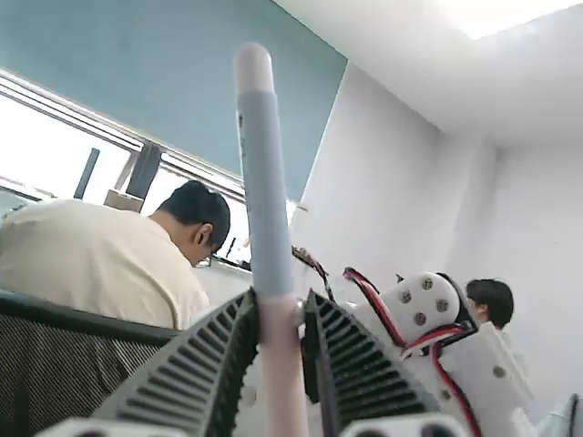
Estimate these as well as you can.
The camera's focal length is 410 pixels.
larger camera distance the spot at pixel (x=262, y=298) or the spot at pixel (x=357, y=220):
the spot at pixel (x=357, y=220)
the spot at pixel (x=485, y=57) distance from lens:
2.75 m
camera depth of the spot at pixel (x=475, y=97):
3.18 m
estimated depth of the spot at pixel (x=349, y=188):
3.26 m
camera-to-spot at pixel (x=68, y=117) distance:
2.30 m
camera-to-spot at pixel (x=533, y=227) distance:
3.05 m
